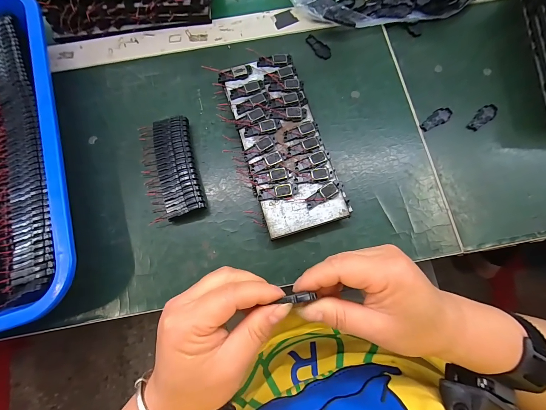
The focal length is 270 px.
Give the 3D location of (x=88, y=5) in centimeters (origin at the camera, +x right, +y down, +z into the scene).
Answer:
(-21.6, -23.3, 31.0)

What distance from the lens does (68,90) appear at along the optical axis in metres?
0.315

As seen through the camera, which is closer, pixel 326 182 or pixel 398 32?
pixel 326 182

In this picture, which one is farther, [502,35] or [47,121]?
[502,35]

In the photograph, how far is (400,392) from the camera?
20.9cm

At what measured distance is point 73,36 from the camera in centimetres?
33.3

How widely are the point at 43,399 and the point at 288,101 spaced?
1.290m

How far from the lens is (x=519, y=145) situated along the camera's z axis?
294 millimetres

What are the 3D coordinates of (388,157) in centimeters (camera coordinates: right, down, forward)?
(12.5, -5.2, 28.8)

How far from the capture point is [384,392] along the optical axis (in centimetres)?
20.9

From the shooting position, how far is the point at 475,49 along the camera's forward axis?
1.070 ft

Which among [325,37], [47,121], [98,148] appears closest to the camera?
[47,121]

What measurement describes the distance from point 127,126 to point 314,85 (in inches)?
8.70

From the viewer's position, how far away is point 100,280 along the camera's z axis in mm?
257

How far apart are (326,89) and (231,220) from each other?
0.619 ft

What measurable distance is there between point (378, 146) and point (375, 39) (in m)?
0.145

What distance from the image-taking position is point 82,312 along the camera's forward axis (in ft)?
0.813

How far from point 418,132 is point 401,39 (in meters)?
0.127

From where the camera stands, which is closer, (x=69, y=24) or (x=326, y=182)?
(x=326, y=182)

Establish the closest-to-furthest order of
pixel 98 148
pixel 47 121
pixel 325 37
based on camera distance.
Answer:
pixel 47 121 < pixel 98 148 < pixel 325 37

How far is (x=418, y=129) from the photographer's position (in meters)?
0.296

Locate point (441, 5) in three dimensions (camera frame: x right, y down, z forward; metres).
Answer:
(0.204, -0.242, 0.322)

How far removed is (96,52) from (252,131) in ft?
0.766
